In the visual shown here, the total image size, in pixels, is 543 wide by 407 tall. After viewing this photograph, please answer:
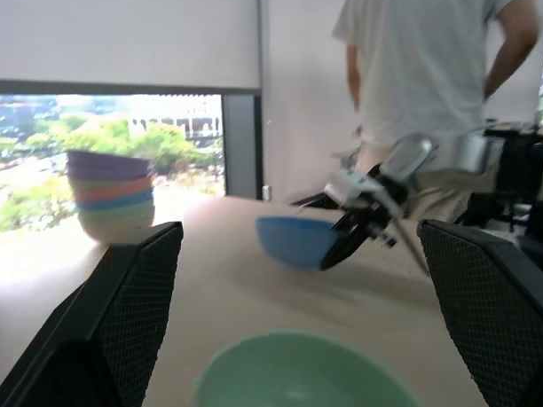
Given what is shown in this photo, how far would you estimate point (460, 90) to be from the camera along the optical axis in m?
0.927

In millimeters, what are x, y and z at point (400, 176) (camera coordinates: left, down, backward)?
(-142, -31, -387)

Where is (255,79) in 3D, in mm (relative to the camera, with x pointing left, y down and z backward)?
(59, -471, -1318)

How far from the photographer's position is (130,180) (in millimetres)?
551

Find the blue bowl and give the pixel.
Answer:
[295,240]

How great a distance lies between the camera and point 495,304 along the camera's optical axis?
0.228ft

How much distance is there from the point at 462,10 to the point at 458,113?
262 mm

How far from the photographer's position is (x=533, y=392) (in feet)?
0.204

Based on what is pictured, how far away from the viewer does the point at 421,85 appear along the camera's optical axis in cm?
93.3

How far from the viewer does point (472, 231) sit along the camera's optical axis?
0.280 ft

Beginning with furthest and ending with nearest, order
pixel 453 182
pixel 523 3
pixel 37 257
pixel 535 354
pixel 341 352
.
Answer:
pixel 523 3 > pixel 37 257 > pixel 453 182 > pixel 341 352 > pixel 535 354

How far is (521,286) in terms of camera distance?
0.212 feet

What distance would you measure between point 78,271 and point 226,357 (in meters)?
0.335

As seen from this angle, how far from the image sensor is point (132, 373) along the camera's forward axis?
6.7 cm

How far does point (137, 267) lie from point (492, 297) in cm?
7.3

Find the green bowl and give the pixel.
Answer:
[304, 387]

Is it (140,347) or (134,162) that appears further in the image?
(134,162)

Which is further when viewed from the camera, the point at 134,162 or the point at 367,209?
the point at 134,162

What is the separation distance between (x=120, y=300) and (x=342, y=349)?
24.1 cm

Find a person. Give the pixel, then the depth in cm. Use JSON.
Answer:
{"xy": [428, 67], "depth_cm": 92.1}
